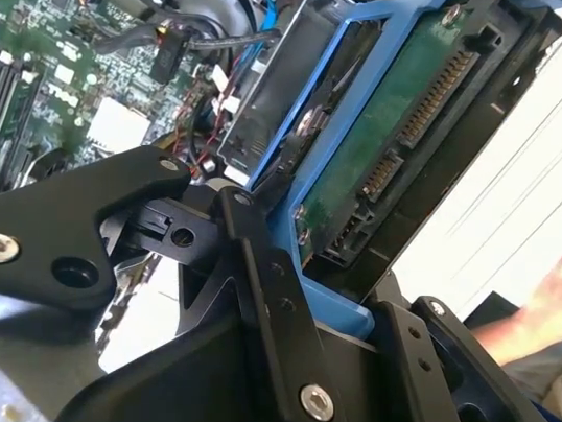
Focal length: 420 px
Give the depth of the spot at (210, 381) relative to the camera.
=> ~0.071 meters.
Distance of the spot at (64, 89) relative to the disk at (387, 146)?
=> ~0.361 meters.
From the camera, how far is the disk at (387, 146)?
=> ~0.114 meters.
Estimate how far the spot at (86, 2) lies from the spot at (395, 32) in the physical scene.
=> ~0.323 meters.
